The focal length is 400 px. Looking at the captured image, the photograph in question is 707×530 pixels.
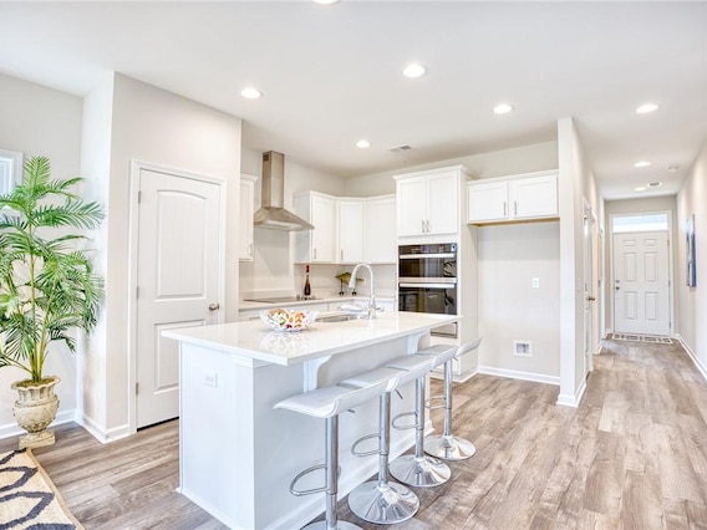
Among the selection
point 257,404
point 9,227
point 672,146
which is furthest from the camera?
point 672,146

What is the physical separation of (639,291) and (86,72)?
8966 millimetres

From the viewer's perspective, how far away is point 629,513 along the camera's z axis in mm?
2040

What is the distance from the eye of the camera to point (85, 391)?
122 inches

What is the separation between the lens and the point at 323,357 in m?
1.79

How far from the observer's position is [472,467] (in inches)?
98.8

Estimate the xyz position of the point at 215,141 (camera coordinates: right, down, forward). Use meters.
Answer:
(-1.21, -1.09, 3.50)

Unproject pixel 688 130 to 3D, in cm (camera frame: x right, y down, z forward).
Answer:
(331, -133, 395)

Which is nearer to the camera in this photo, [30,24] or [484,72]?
[30,24]

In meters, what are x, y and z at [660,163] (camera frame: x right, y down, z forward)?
(3.98, -1.32, 5.20)

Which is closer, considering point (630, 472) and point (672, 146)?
point (630, 472)

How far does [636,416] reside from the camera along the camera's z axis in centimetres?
341

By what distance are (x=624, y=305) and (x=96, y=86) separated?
8.92 m

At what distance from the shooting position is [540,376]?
441cm

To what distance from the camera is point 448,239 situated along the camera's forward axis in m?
4.45

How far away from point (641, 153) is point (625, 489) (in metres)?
4.07

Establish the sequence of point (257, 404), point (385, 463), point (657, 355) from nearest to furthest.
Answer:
point (257, 404) < point (385, 463) < point (657, 355)

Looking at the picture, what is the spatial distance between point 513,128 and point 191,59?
9.80 feet

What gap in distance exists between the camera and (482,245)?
481 cm

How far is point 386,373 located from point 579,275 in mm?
2742

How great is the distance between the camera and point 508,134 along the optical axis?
4.16 m

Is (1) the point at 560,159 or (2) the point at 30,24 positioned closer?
(2) the point at 30,24

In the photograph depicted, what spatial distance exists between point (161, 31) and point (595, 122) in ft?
12.2
